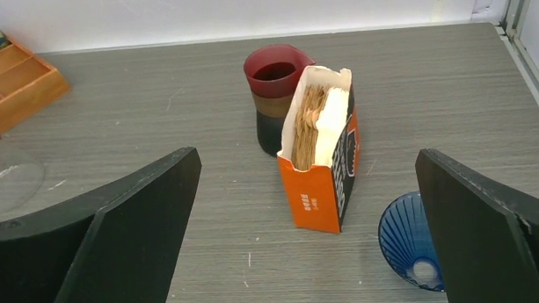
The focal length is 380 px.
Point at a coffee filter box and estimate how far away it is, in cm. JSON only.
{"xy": [318, 154], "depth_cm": 36.1}
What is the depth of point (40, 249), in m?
0.06
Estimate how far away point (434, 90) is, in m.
0.58
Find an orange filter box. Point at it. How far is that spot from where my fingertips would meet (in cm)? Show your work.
Where the fingertips would meet: at (305, 157), depth: about 14.9 cm
Orange filter box: at (318, 187), depth: about 36.0 cm
Ahead = object depth - fingertip depth = 36.0 - 14.9 = 21.1 cm
Right of the fingertips: about 0.9 cm
Down from the fingertips: about 5.4 cm
Distance = sqrt(ahead^2 + right^2 + down^2) = sqrt(21.1^2 + 0.9^2 + 5.4^2) = 21.8 cm
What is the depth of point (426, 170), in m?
0.14
